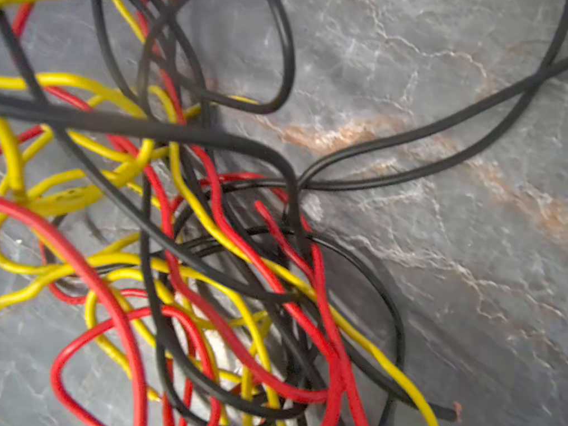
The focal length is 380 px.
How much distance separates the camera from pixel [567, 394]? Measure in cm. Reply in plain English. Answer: About 10.2 centimetres from the camera.
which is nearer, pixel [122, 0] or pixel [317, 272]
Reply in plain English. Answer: Pixel [317, 272], it seems.
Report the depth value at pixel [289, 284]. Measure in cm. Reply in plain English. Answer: It's roughly 11.6 centimetres from the lens.
